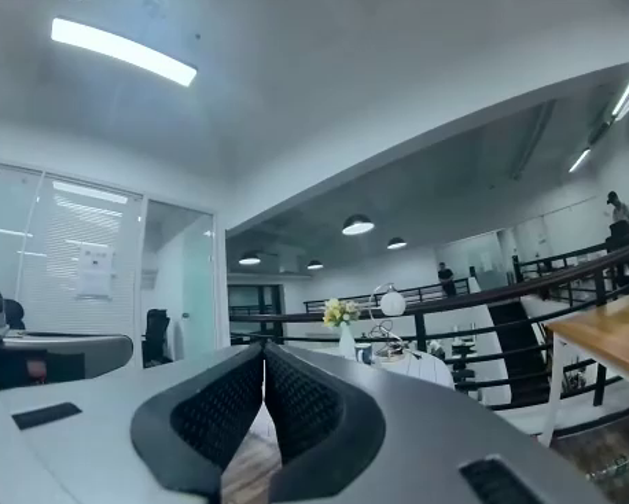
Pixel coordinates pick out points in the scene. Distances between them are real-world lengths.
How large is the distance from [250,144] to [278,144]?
512 mm

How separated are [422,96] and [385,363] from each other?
1.827 metres

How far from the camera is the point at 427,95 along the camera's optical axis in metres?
1.326

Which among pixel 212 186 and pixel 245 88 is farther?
pixel 212 186

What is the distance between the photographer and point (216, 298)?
2165 millimetres

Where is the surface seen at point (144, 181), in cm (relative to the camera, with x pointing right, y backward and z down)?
(-178.9, -168.3, -76.6)

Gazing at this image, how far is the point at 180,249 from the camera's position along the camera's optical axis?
7.898ft

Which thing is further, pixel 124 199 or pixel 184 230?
pixel 184 230

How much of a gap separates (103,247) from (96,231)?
17.7 centimetres

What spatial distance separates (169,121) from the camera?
169.0 cm

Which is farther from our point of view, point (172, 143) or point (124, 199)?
point (172, 143)

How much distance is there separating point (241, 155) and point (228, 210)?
77.1 cm

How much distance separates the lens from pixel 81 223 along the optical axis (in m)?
1.134

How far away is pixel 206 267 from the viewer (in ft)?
7.398

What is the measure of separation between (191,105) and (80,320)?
2.404 metres

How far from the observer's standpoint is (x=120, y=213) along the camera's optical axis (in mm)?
1448

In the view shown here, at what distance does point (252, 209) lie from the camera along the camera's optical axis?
232.5 cm

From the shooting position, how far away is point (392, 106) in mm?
1484

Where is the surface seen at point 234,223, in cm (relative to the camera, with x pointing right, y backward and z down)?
(-101.6, -248.8, -37.2)

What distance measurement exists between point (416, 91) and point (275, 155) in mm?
1510

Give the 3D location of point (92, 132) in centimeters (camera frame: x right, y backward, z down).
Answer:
(-225.0, -119.6, -128.8)
